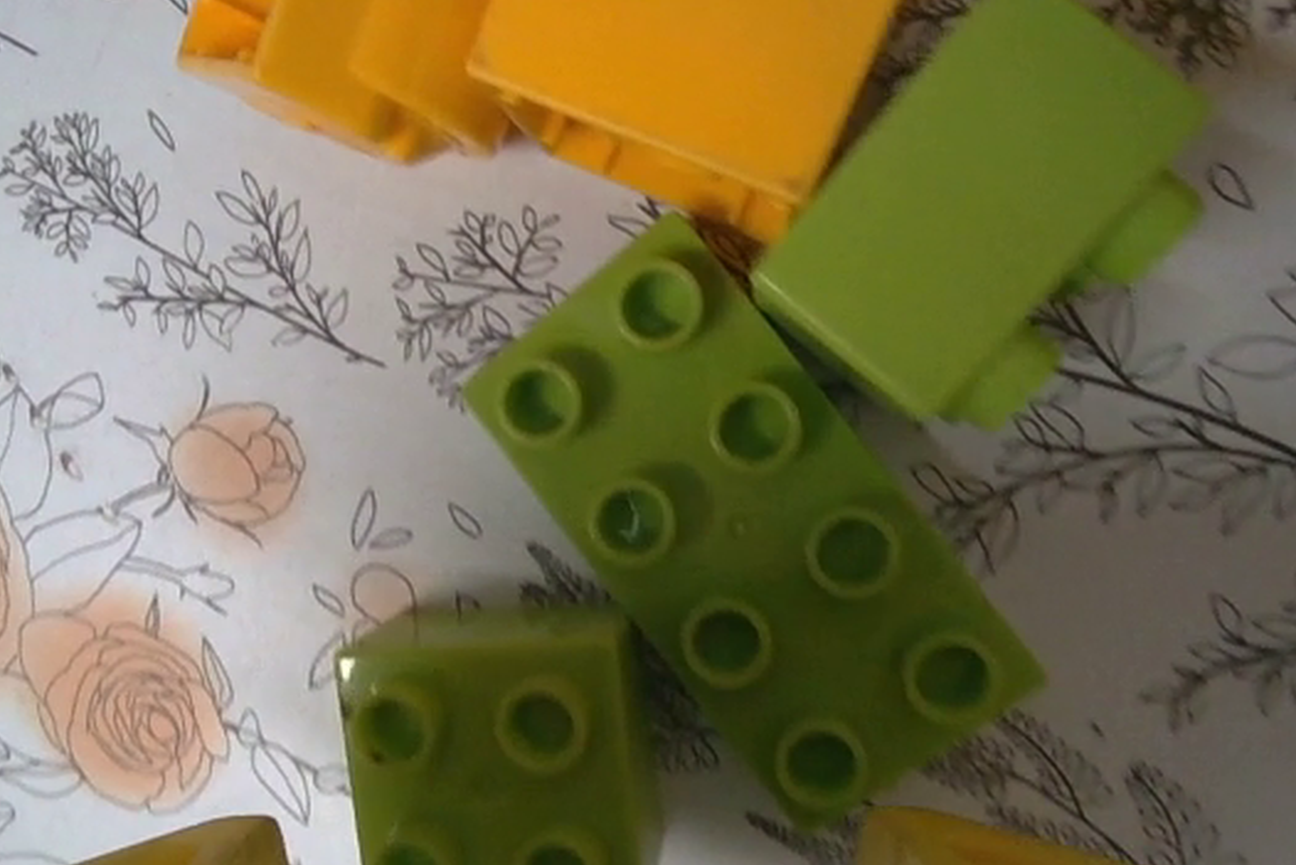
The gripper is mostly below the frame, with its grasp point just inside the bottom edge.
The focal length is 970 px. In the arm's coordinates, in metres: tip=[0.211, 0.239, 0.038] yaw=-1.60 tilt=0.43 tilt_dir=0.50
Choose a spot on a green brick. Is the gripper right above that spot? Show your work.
Green brick: at (494, 723)
Where the gripper would land: (584, 829)
Error right in the picture ≈ -0.009 m
Error up in the picture ≈ 0.012 m
Picture right, in the arm's axes = (cos(yaw), sin(yaw)) = (cos(-1.60), sin(-1.60)) = (-0.029, -1.000)
Picture up, in the arm's axes = (-sin(yaw), cos(yaw)) = (1.000, -0.029)
Move = error right * picture right + error up * picture up = -0.009 * (-0.029, -1.000) + 0.012 * (1.000, -0.029) = (0.012, 0.009) m
New position = tip + move = (0.211, 0.239) + (0.012, 0.009) = (0.223, 0.248) m
Distance to move = sqrt(0.012^2 + 0.009^2) = 0.015 m
Lined up (within 0.02 m)? 0.015 < 0.02, so yes
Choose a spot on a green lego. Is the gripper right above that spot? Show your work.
Green lego: at (1008, 181)
Where the gripper would land: (584, 829)
Error right in the picture ≈ 0.037 m
Error up in the picture ≈ 0.061 m
Picture right, in the arm's axes = (cos(yaw), sin(yaw)) = (cos(-1.60), sin(-1.60)) = (-0.029, -1.000)
Picture up, in the arm's axes = (-sin(yaw), cos(yaw)) = (1.000, -0.029)
Move = error right * picture right + error up * picture up = 0.037 * (-0.029, -1.000) + 0.061 * (1.000, -0.029) = (0.060, -0.039) m
New position = tip + move = (0.211, 0.239) + (0.060, -0.039) = (0.271, 0.200) m
Distance to move = sqrt(0.060^2 + (-0.039)^2) = 0.072 m
Lined up (within 0.02 m)? 0.072 >= 0.02, so no
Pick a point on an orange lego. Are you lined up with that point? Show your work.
Orange lego: at (686, 45)
Where the gripper would land: (584, 829)
Error right in the picture ≈ 0.012 m
Error up in the picture ≈ 0.073 m
Picture right, in the arm's axes = (cos(yaw), sin(yaw)) = (cos(-1.60), sin(-1.60)) = (-0.029, -1.000)
Picture up, in the arm's axes = (-sin(yaw), cos(yaw)) = (1.000, -0.029)
Move = error right * picture right + error up * picture up = 0.012 * (-0.029, -1.000) + 0.073 * (1.000, -0.029) = (0.073, -0.014) m
New position = tip + move = (0.211, 0.239) + (0.073, -0.014) = (0.284, 0.225) m
Distance to move = sqrt(0.073^2 + (-0.014)^2) = 0.074 m
Lined up (within 0.02 m)? 0.074 >= 0.02, so no
